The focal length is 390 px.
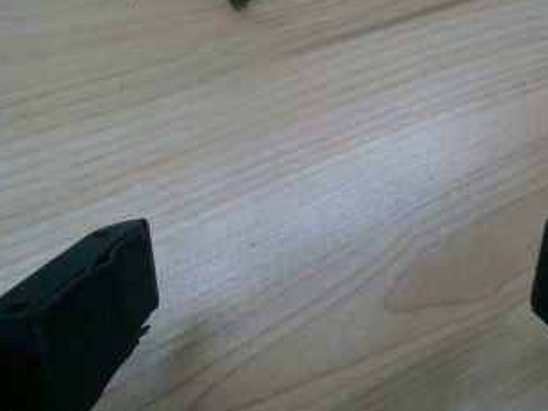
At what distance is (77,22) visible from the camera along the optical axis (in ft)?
0.581

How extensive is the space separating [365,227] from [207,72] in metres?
0.091

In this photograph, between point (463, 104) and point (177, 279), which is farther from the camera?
point (463, 104)

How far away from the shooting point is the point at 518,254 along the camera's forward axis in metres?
0.120

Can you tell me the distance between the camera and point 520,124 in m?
0.148

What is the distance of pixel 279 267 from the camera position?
11.9cm

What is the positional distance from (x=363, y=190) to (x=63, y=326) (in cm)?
9.8

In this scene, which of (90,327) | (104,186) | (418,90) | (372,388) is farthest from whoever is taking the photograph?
(418,90)

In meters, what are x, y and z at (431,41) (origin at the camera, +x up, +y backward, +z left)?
(0.075, -0.172, -0.072)

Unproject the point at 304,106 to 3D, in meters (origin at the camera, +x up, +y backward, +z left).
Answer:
(0.039, -0.152, -0.012)

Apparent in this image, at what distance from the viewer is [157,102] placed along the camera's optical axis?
0.503ft

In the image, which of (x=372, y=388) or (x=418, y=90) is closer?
(x=372, y=388)

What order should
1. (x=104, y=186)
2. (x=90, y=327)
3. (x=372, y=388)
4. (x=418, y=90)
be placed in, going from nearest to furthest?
(x=90, y=327)
(x=372, y=388)
(x=104, y=186)
(x=418, y=90)

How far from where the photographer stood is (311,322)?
4.35 inches

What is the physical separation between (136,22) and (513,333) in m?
0.190

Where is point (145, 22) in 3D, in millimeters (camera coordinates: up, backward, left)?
(81, -178, 57)

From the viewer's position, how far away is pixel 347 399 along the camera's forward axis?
0.100 m

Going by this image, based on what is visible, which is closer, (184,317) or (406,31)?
(184,317)

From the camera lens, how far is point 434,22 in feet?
0.590

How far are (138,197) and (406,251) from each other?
0.089 metres

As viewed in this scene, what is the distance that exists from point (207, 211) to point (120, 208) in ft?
0.093

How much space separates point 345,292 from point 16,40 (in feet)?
0.556

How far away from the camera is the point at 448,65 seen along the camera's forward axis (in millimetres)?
165
